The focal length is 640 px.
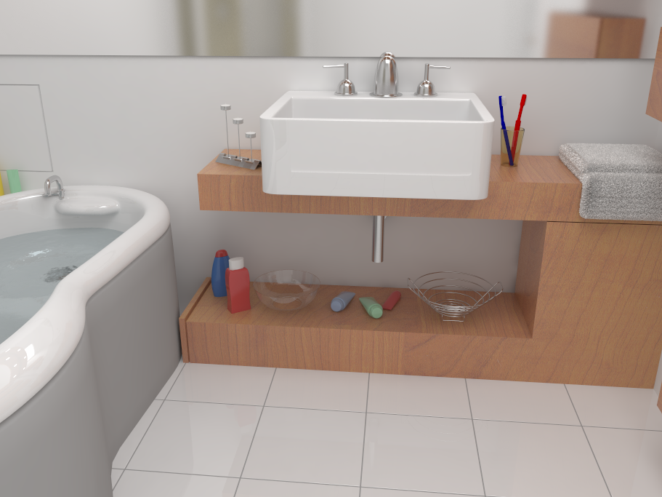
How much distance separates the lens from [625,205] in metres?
1.93

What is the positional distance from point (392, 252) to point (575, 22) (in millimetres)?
1014

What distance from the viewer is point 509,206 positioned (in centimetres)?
201

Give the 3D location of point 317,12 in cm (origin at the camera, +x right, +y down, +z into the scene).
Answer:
(-5, -80, 218)

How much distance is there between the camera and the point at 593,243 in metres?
2.02

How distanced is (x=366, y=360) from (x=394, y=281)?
0.40 m

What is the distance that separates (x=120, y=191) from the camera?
2381 millimetres

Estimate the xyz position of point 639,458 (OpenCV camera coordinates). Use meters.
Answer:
(0.89, 0.60, 1.87)

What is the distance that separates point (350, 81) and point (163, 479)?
1375mm

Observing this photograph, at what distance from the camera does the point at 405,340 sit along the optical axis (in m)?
2.22

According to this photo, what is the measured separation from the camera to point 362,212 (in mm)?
2060

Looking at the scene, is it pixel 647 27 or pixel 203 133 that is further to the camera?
pixel 203 133

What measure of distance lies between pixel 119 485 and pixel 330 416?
653 mm

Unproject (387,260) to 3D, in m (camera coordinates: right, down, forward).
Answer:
(0.22, 0.05, 2.50)

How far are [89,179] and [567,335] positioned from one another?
72.7 inches

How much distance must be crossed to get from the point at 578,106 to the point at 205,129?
133cm

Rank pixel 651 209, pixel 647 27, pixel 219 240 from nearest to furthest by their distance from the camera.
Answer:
pixel 651 209, pixel 647 27, pixel 219 240

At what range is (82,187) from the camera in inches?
95.3

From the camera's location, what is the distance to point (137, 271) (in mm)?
1944

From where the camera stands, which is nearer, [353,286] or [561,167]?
[561,167]

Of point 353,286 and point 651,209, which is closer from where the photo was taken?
point 651,209

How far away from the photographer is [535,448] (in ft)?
6.26

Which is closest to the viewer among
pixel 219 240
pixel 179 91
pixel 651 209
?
pixel 651 209
